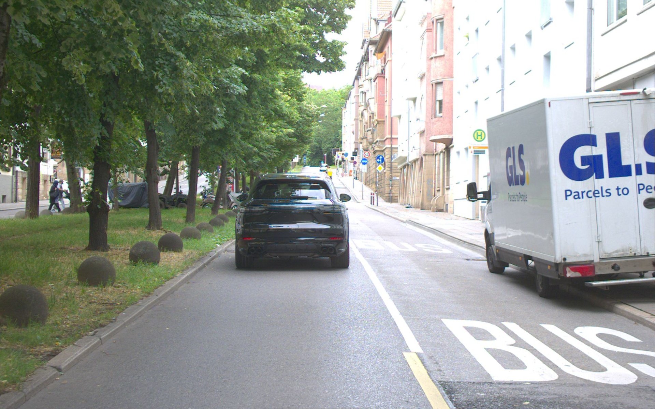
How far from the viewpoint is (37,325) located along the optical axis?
10.8 meters

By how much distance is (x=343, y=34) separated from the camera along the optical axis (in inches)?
1376

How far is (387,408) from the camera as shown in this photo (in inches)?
325

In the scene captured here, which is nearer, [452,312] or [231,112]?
[452,312]

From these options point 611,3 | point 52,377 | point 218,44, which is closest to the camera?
point 52,377

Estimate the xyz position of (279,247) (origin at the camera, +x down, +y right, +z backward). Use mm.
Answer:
(771, -745, -19101)

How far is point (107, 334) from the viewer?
441 inches

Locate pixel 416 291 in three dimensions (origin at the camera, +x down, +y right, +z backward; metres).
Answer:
(1.33, 1.33, -17.07)

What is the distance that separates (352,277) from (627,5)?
30.7ft

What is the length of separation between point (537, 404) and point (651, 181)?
23.1 ft

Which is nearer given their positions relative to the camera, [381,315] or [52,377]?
[52,377]

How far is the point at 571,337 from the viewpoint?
12613 millimetres

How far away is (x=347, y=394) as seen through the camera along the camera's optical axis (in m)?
8.72

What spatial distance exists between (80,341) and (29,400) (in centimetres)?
265

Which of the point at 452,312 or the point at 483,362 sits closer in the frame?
the point at 483,362

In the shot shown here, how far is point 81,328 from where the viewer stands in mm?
11298

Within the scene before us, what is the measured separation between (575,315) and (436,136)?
51.7 metres

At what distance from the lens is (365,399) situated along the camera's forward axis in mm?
8616

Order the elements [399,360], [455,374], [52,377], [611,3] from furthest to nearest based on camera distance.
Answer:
[611,3] → [399,360] → [455,374] → [52,377]

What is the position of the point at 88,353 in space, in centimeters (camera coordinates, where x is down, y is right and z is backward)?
(129, -201, -992)

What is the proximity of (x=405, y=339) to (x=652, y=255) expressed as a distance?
4494mm

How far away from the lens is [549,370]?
33.6 ft

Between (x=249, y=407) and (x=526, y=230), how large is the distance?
10.1 m
